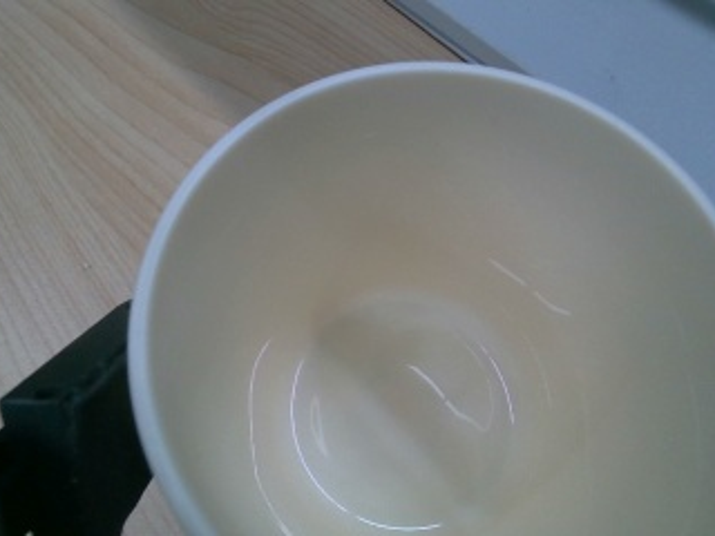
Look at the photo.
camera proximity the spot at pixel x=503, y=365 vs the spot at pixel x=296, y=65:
spot at pixel x=503, y=365
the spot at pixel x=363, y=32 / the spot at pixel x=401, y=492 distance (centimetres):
18.3
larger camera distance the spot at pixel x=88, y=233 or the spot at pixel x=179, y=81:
spot at pixel x=179, y=81
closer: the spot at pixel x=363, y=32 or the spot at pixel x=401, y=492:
spot at pixel x=401, y=492
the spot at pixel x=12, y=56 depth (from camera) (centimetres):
20.4
